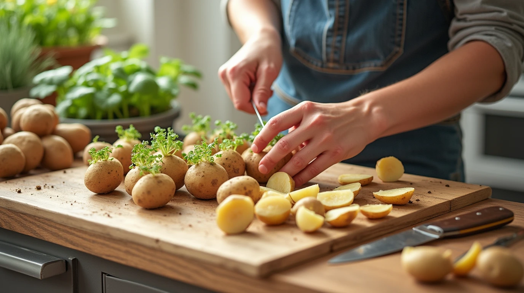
The object referred to as the gray plant pot @ <125, 123> is roughly 8.6 inches long.
Physically, the knife @ <430, 233> is about 9.0 inches in length.
Measured across, the potato @ <256, 160> comes to 2.5 inches.
The potato slice @ <235, 213> is roughly 2.0 inches across.
